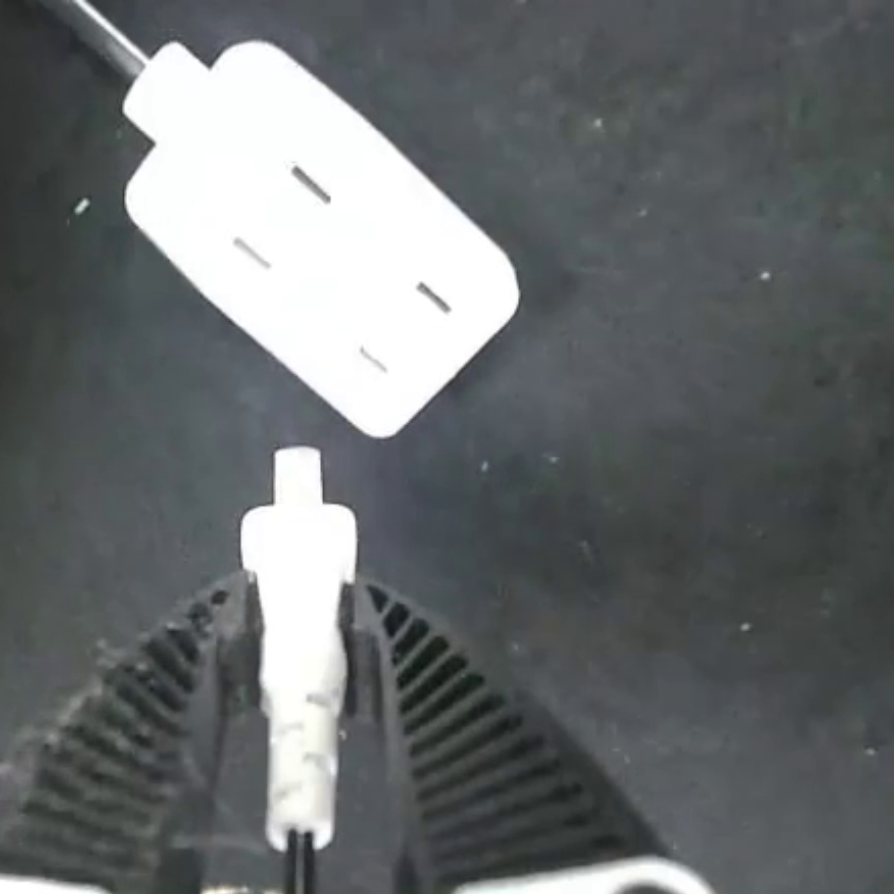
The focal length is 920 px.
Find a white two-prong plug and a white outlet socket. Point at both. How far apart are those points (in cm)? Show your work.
White two-prong plug: at (301, 543), depth ≈ 12.8 cm
White outlet socket: at (321, 235), depth ≈ 13.3 cm
Gap across the image ≈ 4.4 cm
Depth gap = 13.3 − 12.8 = 0.5 cm
Distance = √(gap across the image² + depth gap²) = √(4.4² + 0.5²) = 4.4 cm
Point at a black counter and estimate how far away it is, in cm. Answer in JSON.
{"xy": [772, 468], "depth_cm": 15.3}
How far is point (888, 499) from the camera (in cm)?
15.5
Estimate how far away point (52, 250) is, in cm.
14.2
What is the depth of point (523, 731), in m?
0.098
